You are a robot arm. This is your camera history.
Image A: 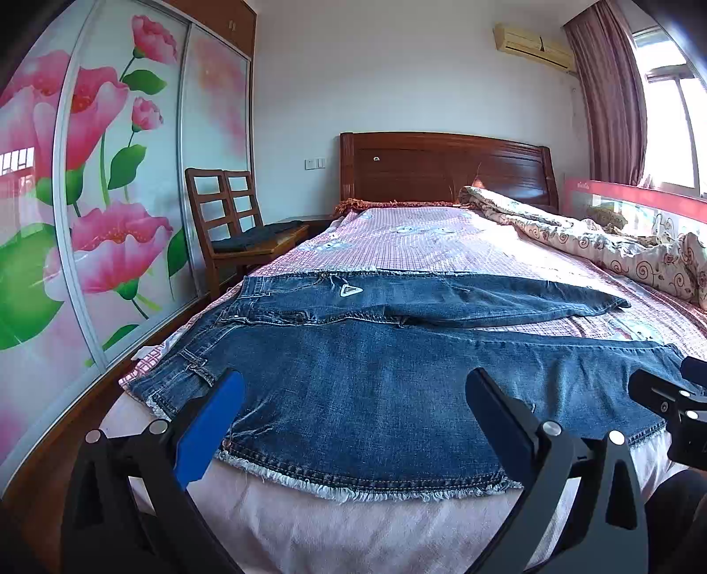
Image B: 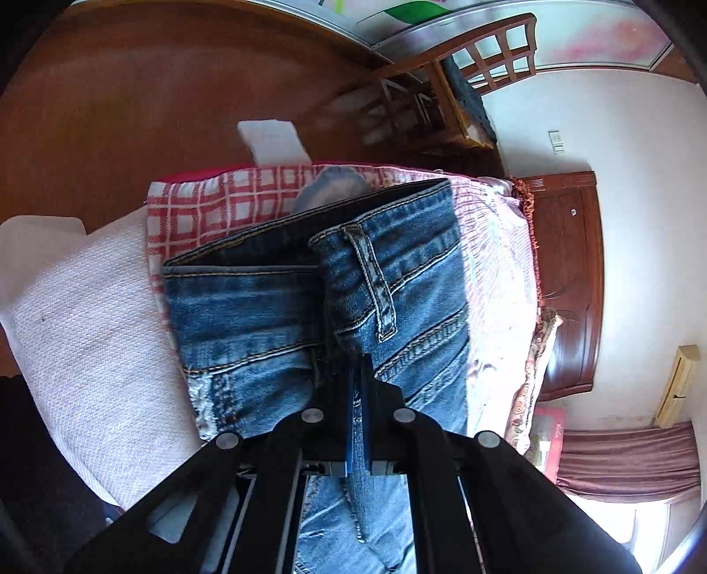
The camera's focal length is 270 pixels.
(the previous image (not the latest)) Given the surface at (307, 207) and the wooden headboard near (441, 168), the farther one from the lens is the surface at (307, 207).
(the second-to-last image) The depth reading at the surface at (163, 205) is 1.13 meters.
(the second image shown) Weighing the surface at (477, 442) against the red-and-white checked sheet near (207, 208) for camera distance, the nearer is the surface at (477, 442).
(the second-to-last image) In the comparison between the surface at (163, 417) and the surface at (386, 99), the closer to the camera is the surface at (163, 417).
